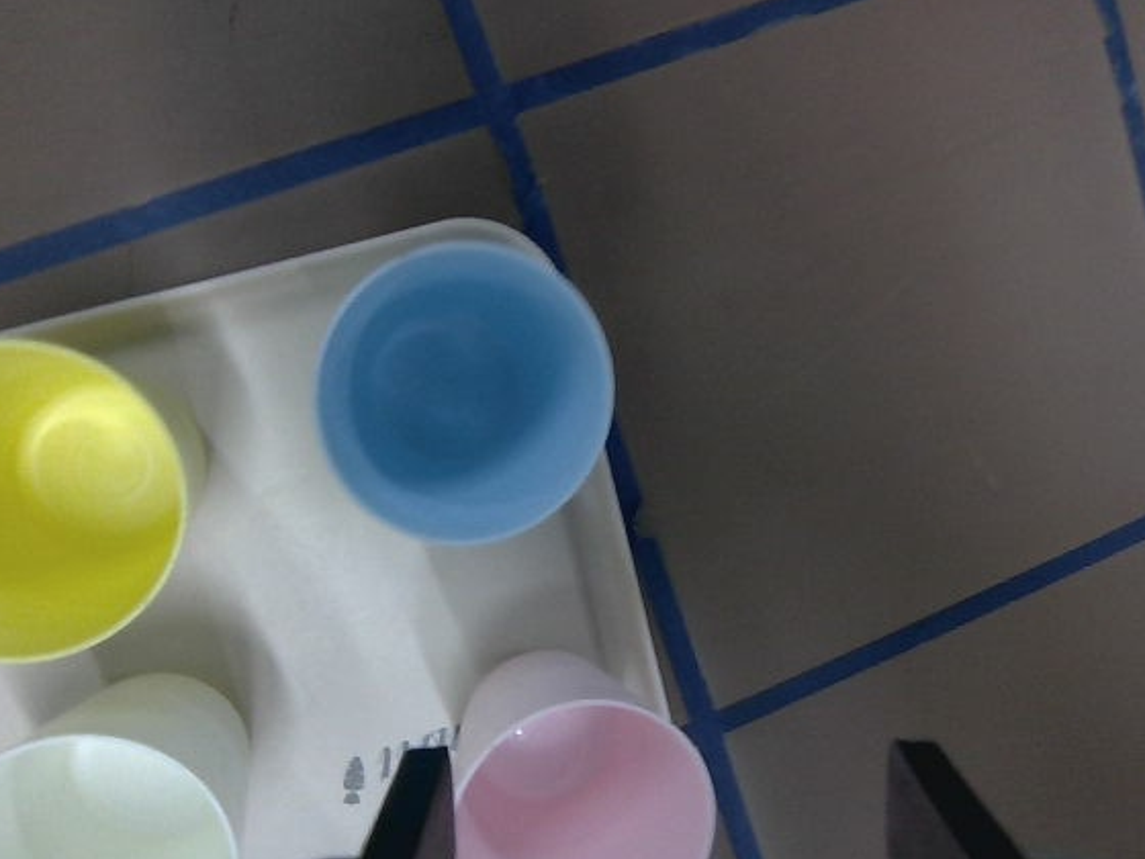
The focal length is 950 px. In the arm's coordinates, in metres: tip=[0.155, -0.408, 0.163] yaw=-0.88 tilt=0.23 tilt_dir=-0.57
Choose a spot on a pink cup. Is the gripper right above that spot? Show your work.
Pink cup: at (585, 806)
Going straight down, the gripper lands at: (521, 586)
Gap right in the picture ≈ 0.020 m
Gap up in the picture ≈ -0.078 m
Picture right, in the arm's axes = (cos(yaw), sin(yaw)) = (cos(-0.88), sin(-0.88)) = (0.637, -0.771)
Picture up, in the arm's axes = (-sin(yaw), cos(yaw)) = (0.771, 0.637)
Move = gap right · picture right + gap up · picture up = 0.020 · (0.637, -0.771) + (-0.078) · (0.771, 0.637) = (-0.047, -0.065) m
Target = tip + move = (0.155, -0.408) + (-0.047, -0.065) = (0.108, -0.473) m
Length of the move = √((-0.047)² + (-0.065)²) = 0.080 m
Lined up (within 0.02 m)? 0.080 ≥ 0.02, so no
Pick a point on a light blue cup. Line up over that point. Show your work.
Light blue cup: at (463, 389)
Going straight down, the gripper lands at: (521, 586)
Gap right in the picture ≈ -0.019 m
Gap up in the picture ≈ 0.070 m
Picture right, in the arm's axes = (cos(yaw), sin(yaw)) = (cos(-0.88), sin(-0.88)) = (0.637, -0.771)
Picture up, in the arm's axes = (-sin(yaw), cos(yaw)) = (0.771, 0.637)
Move = gap right · picture right + gap up · picture up = -0.019 · (0.637, -0.771) + 0.070 · (0.771, 0.637) = (0.042, 0.059) m
Target = tip + move = (0.155, -0.408) + (0.042, 0.059) = (0.197, -0.349) m
Length of the move = √(0.042² + 0.059²) = 0.072 m
Already lined up (within 0.02 m)? 0.072 ≥ 0.02, so no
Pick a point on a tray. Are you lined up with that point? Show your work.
Tray: at (350, 635)
Going straight down, the gripper lands at: (521, 586)
Gap right in the picture ≈ -0.059 m
Gap up in the picture ≈ -0.013 m
Picture right, in the arm's axes = (cos(yaw), sin(yaw)) = (cos(-0.88), sin(-0.88)) = (0.637, -0.771)
Picture up, in the arm's axes = (-sin(yaw), cos(yaw)) = (0.771, 0.637)
Move = gap right · picture right + gap up · picture up = -0.059 · (0.637, -0.771) + (-0.013) · (0.771, 0.637) = (-0.048, 0.037) m
Target = tip + move = (0.155, -0.408) + (-0.048, 0.037) = (0.107, -0.371) m
Length of the move = √((-0.048)² + 0.037²) = 0.061 m
Lined up (within 0.02 m)? 0.061 ≥ 0.02, so no
